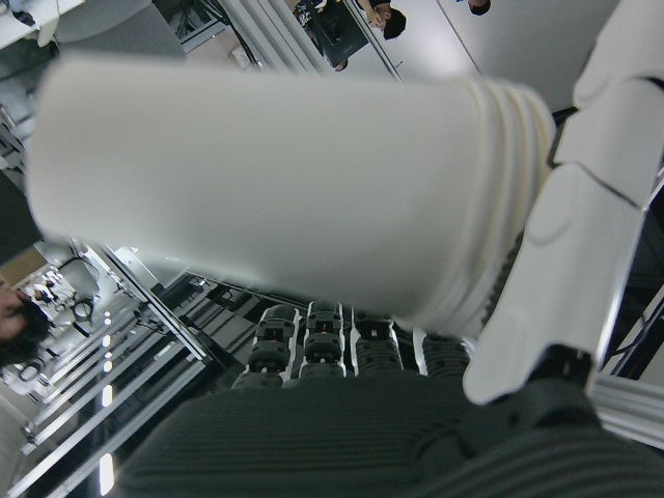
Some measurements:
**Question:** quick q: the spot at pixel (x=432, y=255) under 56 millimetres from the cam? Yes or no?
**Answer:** No.

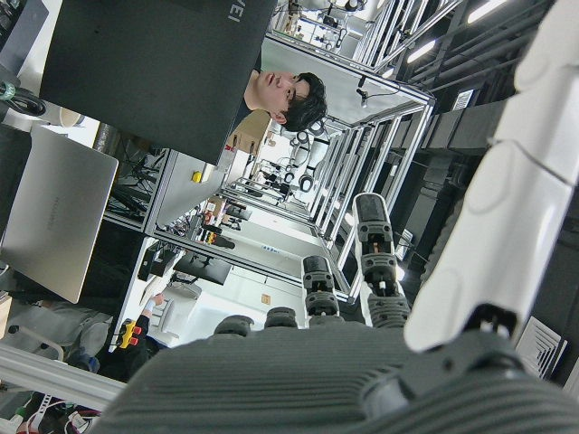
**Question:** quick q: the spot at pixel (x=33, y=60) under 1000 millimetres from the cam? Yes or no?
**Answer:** Yes.

